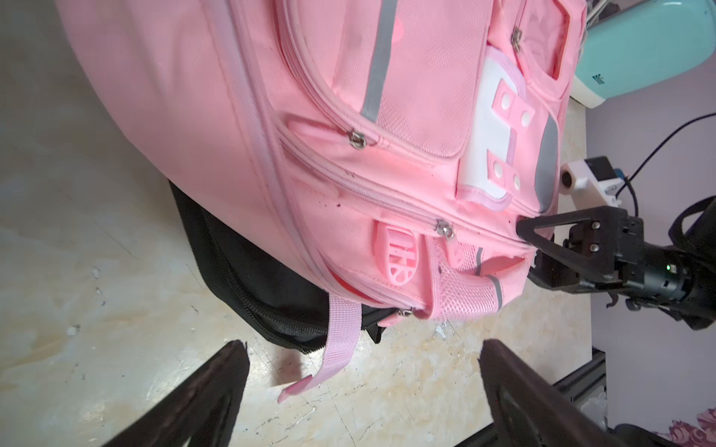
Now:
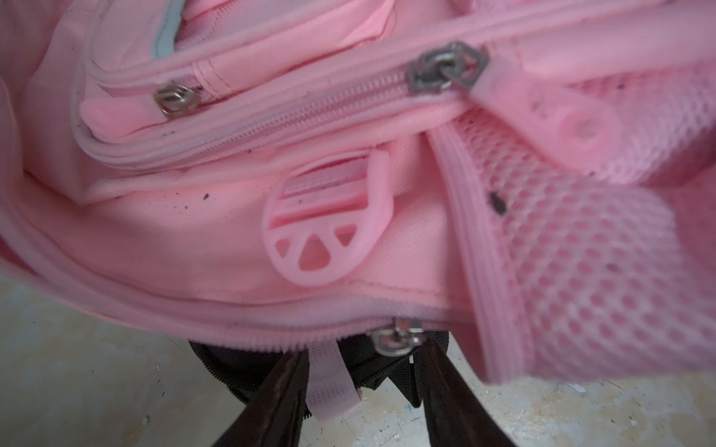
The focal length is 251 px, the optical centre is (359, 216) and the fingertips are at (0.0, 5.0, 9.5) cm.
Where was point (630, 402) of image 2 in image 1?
[461, 345]
